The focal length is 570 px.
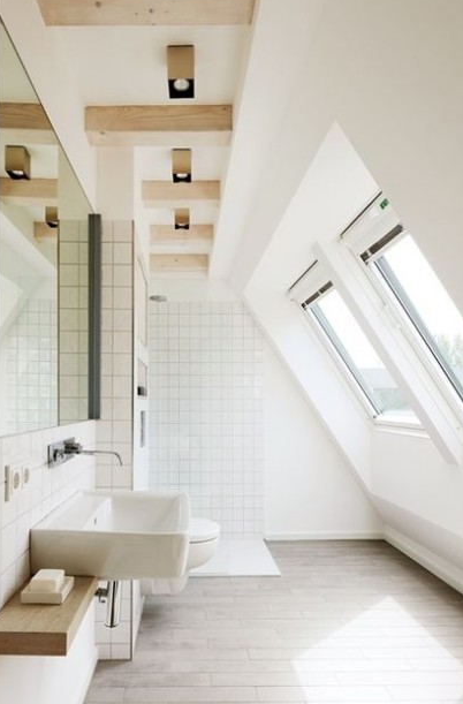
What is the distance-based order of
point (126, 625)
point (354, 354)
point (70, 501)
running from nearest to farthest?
point (70, 501) → point (126, 625) → point (354, 354)

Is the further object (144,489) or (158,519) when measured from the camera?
(144,489)

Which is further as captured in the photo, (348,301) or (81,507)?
(348,301)

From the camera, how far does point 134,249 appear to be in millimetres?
2980

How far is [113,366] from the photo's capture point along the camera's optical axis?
290 cm

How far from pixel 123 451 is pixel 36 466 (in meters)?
1.05

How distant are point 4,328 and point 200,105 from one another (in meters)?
1.61

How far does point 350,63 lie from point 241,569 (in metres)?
3.51

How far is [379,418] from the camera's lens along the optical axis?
4.56 m

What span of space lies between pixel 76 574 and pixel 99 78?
197 centimetres

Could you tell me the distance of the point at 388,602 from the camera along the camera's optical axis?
3.51 meters

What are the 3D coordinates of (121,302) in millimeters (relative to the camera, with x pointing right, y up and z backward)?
(-555, 245, -2926)

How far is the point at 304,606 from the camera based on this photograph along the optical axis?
346 centimetres

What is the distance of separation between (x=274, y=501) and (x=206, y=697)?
2823 mm

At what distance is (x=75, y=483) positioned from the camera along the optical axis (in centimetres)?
241

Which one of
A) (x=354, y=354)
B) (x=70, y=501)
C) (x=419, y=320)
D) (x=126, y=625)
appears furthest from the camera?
(x=354, y=354)

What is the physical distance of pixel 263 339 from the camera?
524 centimetres

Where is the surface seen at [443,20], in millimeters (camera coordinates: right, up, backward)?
(442, 686, -1238)

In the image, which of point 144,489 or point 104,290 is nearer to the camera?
point 104,290

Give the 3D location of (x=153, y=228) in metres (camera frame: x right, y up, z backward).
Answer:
(-0.57, 0.89, -4.28)

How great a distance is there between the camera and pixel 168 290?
525 centimetres

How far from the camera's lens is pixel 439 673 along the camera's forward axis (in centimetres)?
258

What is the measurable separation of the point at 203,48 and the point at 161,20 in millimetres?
404
